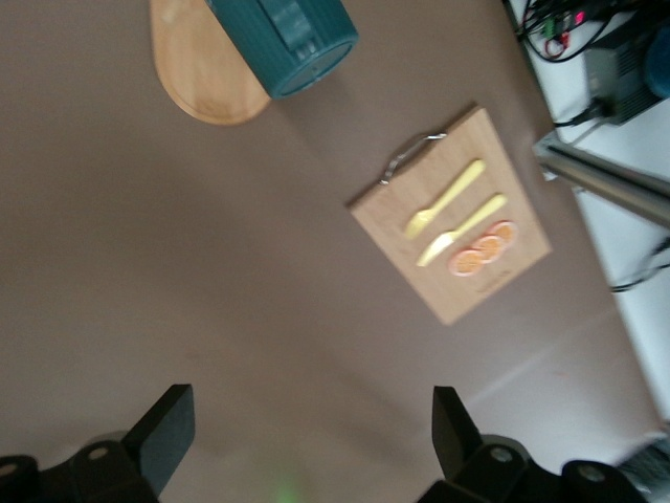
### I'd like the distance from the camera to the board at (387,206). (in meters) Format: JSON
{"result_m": 0.615}

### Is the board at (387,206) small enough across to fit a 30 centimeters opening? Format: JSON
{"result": true}

